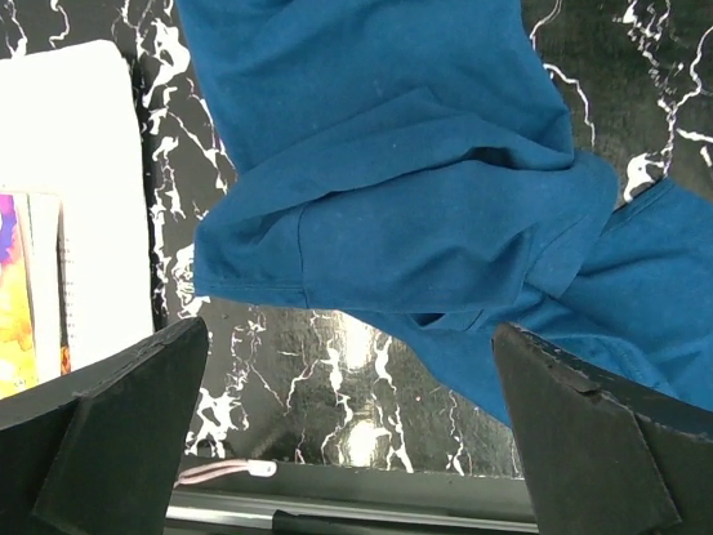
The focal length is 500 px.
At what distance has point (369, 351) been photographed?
335 mm

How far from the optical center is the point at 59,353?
14.60 inches

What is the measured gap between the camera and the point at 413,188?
0.255 meters

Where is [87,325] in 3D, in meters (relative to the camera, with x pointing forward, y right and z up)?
(0.374, -0.202, -0.044)

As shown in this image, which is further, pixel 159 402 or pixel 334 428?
pixel 334 428

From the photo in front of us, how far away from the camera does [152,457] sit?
11.1cm

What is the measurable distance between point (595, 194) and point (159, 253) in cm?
28.5

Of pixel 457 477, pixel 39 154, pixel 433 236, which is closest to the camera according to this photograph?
pixel 433 236

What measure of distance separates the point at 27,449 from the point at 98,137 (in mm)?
335

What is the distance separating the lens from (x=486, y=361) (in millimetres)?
293

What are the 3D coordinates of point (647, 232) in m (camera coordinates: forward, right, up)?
(0.285, 0.167, 0.020)

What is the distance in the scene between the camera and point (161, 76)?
34.5cm

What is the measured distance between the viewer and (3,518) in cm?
6.5

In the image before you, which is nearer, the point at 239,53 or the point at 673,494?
the point at 673,494

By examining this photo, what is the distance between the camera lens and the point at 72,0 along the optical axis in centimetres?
35.3

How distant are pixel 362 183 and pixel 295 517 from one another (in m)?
0.252

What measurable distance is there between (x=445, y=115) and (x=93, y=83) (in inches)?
9.70

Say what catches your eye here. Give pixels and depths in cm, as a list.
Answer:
- crumpled blue t-shirt (393, 151): 25.9 cm
